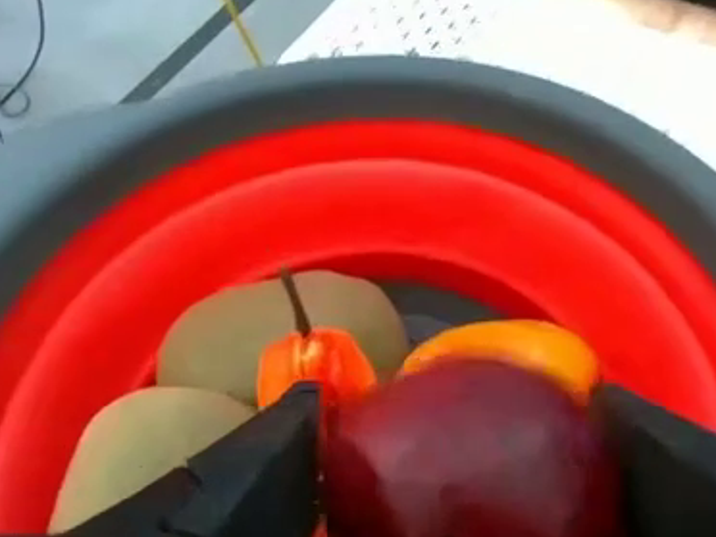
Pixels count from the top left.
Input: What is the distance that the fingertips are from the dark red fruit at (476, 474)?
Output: 3.0 centimetres
